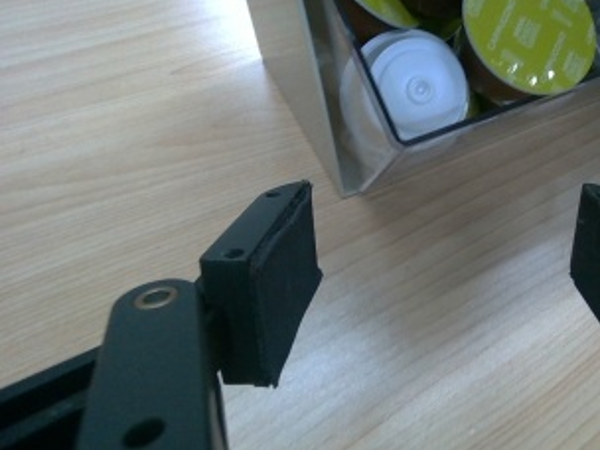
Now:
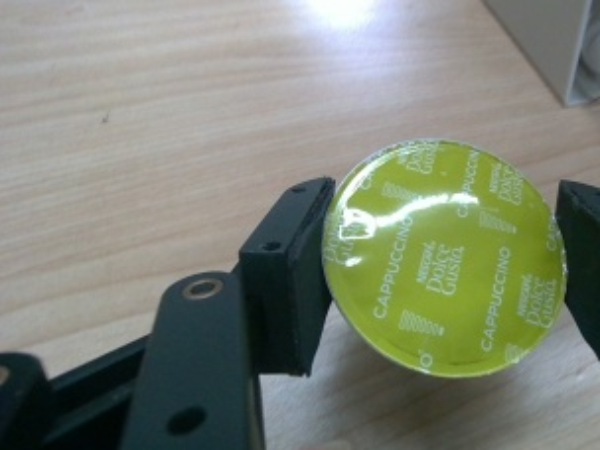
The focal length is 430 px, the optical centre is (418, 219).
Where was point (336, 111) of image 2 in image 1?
[124, 237]
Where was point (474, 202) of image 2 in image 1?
hidden
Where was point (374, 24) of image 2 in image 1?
[168, 130]
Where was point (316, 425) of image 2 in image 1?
out of view
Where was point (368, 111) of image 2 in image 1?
[156, 232]
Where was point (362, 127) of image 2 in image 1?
[149, 251]
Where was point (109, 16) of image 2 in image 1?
out of view
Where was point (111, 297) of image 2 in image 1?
out of view
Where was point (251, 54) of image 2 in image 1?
[38, 183]
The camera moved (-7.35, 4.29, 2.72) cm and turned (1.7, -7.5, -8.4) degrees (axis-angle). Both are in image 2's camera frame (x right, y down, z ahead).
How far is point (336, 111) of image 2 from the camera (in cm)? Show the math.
Same point in image 1: (124, 237)
Lens distortion: small
Without the rotation = (124, 237) rotated by (-1.7, 7.5, 8.4) degrees = (200, 212)
Parallax in x = 200 − 336 = -136 px
Pixels from centre = 200 − 418 = -218 px
Depth = (focal length × move right − pixels from centre × move ahead) ÷ parallax = (430 × (-7.35) − (-218) × 2.72) ÷ (-136) = (-3160.5 − (-592.96)) ÷ (-136) = -2567.54 ÷ (-136) = 18.9 cm
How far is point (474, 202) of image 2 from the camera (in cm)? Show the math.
Same point in image 1: hidden, so can't triangulate
Depth ≈ 8.8 cm
